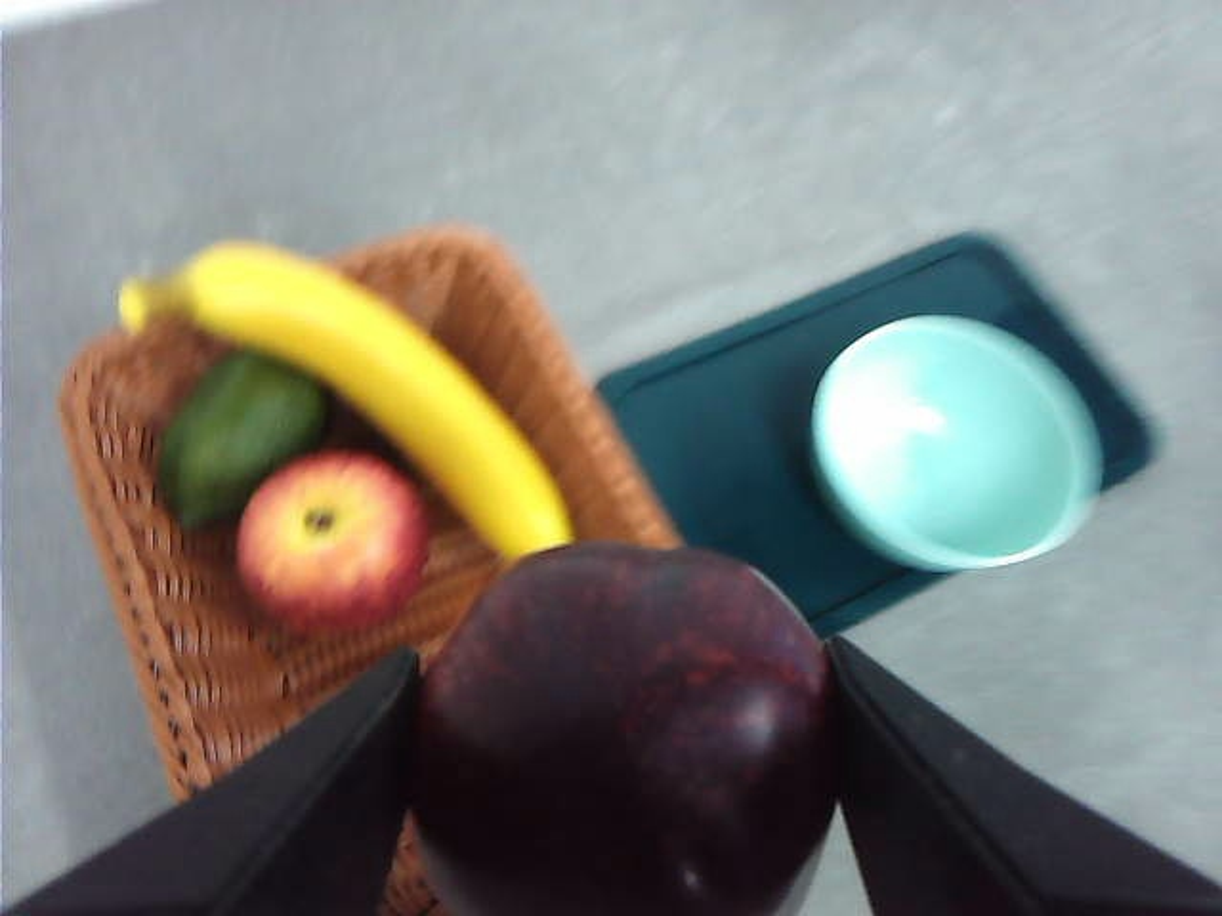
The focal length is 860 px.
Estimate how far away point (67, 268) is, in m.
0.438
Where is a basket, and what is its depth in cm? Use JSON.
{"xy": [212, 651], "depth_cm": 33.1}
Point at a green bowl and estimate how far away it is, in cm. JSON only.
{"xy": [955, 445], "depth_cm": 43.7}
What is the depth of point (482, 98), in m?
0.512
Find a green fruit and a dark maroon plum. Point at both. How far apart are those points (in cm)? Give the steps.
Green fruit: at (235, 430), depth ≈ 34.4 cm
Dark maroon plum: at (625, 726), depth ≈ 9.3 cm
Offset across the image ≈ 15.9 cm
Depth offset = 34.4 − 9.3 = 25.1 cm
Total distance = √(offset across the image² + depth offset²) = √(15.9² + 25.1²) = 29.7 cm
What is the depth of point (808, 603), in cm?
40.2
